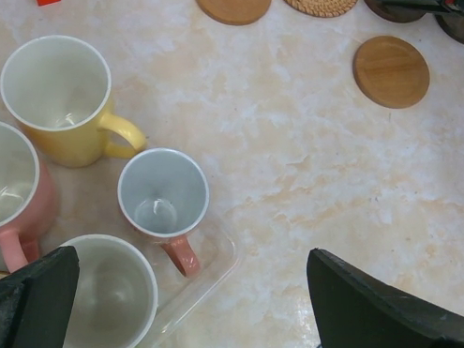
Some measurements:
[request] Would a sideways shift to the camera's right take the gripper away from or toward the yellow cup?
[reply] Away from.
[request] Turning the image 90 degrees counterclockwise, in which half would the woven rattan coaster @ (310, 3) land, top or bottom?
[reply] Top.
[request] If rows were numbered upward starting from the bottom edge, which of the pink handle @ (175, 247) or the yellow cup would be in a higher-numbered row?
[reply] The yellow cup.
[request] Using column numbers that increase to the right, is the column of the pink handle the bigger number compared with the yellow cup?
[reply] Yes.
